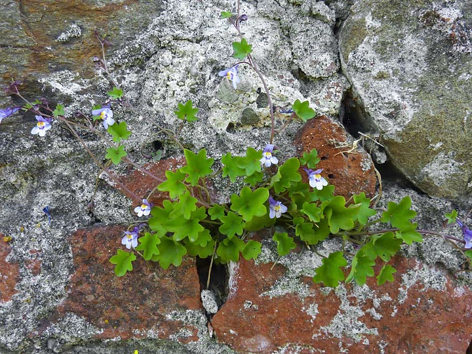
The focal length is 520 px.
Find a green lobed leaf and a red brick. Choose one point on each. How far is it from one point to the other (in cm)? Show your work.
Green lobed leaf: pixel (186, 225), depth ≈ 32.8 cm
Red brick: pixel (128, 289), depth ≈ 34.6 cm
Difference in the image plane ≈ 6.0 cm
Depth difference = 34.6 - 32.8 = 1.8 cm
Total distance = √(difference in the image plane² + depth difference²) = √(6.0² + 1.8²) = 6.3 cm
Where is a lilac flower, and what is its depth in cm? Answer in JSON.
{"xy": [466, 233], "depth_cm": 33.0}
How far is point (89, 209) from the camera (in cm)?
35.7
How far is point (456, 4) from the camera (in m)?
0.326
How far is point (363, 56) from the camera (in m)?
0.344
